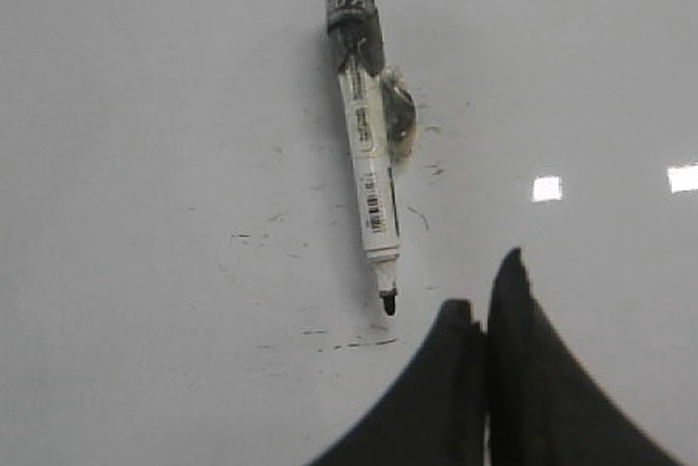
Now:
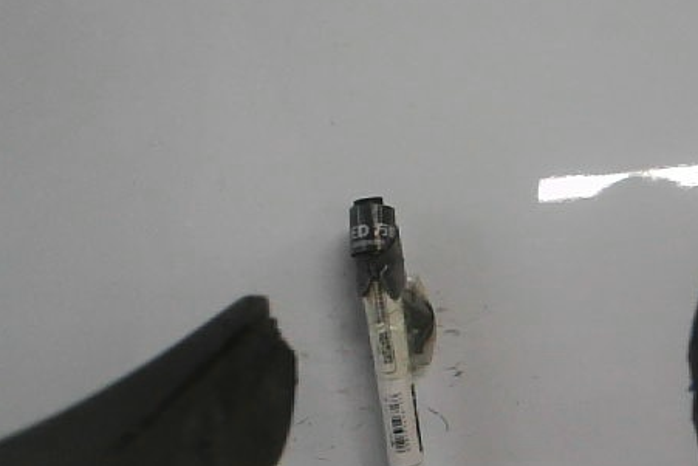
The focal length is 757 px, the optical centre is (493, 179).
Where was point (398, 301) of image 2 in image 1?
[376, 79]
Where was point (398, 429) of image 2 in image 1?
[374, 209]
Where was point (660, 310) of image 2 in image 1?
[650, 108]
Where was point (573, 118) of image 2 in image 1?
out of view
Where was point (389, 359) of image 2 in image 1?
[365, 137]
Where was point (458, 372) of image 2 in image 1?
[439, 170]
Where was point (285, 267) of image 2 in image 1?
[258, 58]
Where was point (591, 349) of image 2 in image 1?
[579, 148]
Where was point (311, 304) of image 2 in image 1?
[285, 97]
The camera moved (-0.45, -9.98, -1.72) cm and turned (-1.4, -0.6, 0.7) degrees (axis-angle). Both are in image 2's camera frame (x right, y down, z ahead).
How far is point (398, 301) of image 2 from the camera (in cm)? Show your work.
Same point in image 1: (376, 79)
Lens distortion: small
Without the rotation = (376, 79) rotated by (1.4, 0.6, -0.7) degrees = (382, 62)
Disparity in y = 62 - 301 = -239 px
Pixels from centre = 62 - 179 = -117 px
Depth = (focal length × move down - pixels from centre × move ahead) / disparity = (757 × (-9.98) - (-117) × (-1.72)) / (-239) = (-7554.86 - 201.24) / (-239) = -7756.1 / (-239) = 32.5 cm
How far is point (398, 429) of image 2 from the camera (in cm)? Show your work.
Same point in image 1: (374, 209)
Lens distortion: small
Without the rotation = (374, 209) rotated by (1.4, 0.6, -0.7) degrees = (382, 192)
Disparity in y = 192 - 429 = -237 px
Pixels from centre = 192 - 179 = 13 px
Depth = (focal length × move down - pixels from centre × move ahead) / disparity = (757 × (-9.98) - 13 × (-1.72)) / (-237) = (-7554.86 - (-22.36)) / (-237) = -7532.5 / (-237) = 31.8 cm
